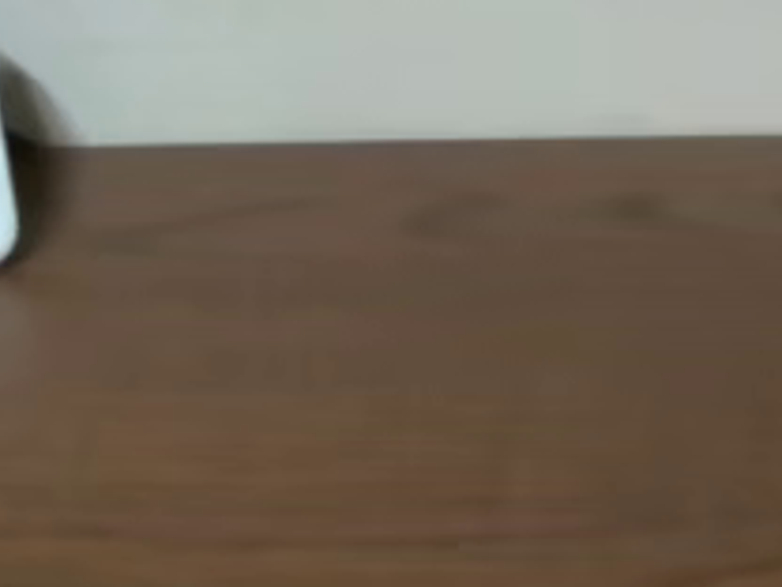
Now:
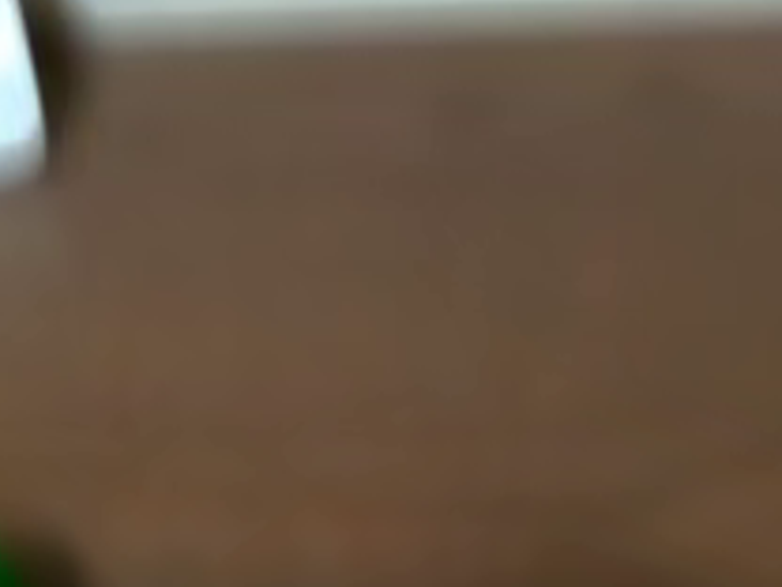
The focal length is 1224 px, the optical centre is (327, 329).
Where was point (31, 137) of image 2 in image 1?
[6, 238]
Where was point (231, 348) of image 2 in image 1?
[197, 447]
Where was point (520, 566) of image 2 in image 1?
out of view
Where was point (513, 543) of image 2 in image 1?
out of view
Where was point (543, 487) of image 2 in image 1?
out of view
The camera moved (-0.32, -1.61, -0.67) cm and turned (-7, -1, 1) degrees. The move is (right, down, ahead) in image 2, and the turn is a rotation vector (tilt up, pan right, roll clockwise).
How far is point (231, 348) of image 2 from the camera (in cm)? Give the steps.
In image 1: (197, 447)
Lens distortion: small
Corrected for the turn = (197, 447) rotated by (7, 1, -1) degrees = (220, 299)
Shift in y = 299 - 348 = -49 px
Pixels from centre = 299 - 329 = -30 px
Depth = (focal length · move down - pixels from centre · move ahead) / shift = (1224 · (-1.61) - (-30) · (-0.67)) / (-49) = (-1970.64 - 20.1) / (-49) = -1990.74 / (-49) = 40.6 cm
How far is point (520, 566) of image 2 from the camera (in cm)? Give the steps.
In image 1: out of view, so can't triangulate
Depth by eye ≈ 33.1 cm
